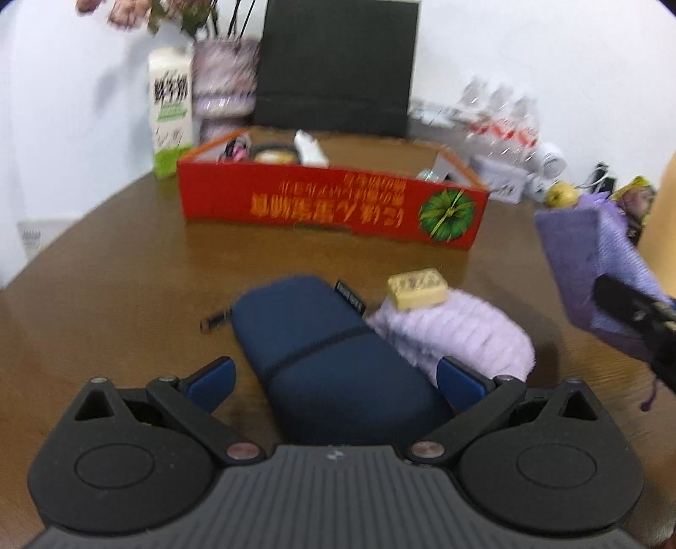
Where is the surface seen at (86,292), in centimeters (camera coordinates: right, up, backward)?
(-21.6, -0.9, -21.0)

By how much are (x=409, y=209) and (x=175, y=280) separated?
0.738ft

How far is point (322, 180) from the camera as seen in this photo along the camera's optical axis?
0.288 m

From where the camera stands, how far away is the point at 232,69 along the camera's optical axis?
408 mm

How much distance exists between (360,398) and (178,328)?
0.135 meters

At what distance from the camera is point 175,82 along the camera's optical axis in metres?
0.389

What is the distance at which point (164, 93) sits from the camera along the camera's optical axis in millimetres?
388

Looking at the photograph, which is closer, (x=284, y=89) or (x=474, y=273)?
(x=474, y=273)

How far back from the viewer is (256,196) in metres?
0.303

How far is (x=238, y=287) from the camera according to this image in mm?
236

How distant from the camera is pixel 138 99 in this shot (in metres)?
0.518

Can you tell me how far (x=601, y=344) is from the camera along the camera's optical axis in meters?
0.207

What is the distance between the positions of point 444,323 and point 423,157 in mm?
395

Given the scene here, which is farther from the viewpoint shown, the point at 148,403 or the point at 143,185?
the point at 143,185

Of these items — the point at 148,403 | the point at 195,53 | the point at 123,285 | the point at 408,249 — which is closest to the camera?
the point at 148,403

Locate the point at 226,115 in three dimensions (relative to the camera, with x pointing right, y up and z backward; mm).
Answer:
(-184, 277, -452)

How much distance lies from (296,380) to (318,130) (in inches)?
17.71
